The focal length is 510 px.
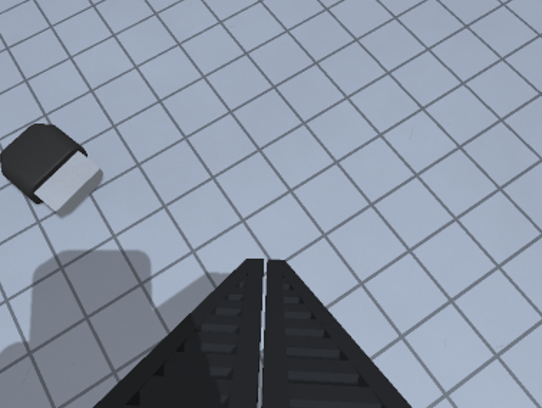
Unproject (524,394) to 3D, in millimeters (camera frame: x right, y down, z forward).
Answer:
(78, 59, 161)

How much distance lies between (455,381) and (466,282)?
1.29 inches

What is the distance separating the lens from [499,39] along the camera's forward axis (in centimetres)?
21.6

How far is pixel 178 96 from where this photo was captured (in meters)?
0.207

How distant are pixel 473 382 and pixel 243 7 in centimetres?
17.4

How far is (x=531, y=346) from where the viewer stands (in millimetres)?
167

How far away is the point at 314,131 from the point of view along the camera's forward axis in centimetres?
20.0

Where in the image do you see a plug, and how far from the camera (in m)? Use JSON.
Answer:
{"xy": [50, 168], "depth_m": 0.180}

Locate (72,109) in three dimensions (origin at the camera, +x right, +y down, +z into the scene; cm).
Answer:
(-8.2, -3.9, 20.6)

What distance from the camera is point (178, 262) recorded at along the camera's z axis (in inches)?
7.07

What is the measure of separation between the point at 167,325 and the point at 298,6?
0.483 feet

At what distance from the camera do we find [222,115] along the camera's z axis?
0.668 feet

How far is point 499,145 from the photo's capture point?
19.6 centimetres

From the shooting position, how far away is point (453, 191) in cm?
18.9
